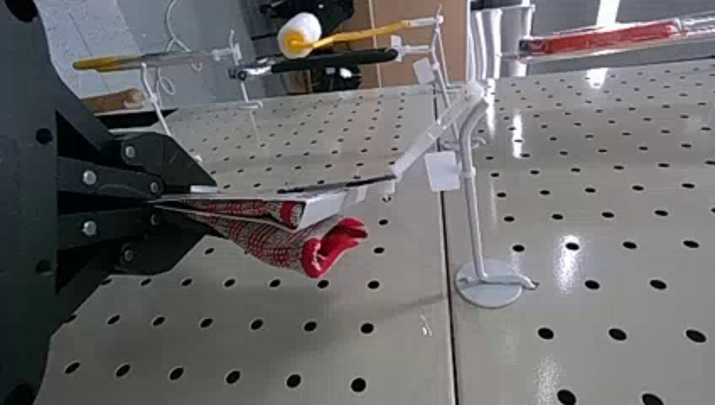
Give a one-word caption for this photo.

Pegboard

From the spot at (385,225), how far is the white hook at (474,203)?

about 0.093 meters

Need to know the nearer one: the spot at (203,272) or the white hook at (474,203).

the white hook at (474,203)

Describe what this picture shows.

A dark gripper holds a packaged item with red and grey knitted fabric in front of a pegboard display with hooks and hanging tools.

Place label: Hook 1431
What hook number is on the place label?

Hook 1431

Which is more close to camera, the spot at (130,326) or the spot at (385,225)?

the spot at (130,326)

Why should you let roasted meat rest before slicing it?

Resting helps the meat keep more of its juices when it is cut.

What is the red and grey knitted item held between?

The jaws of the gripper

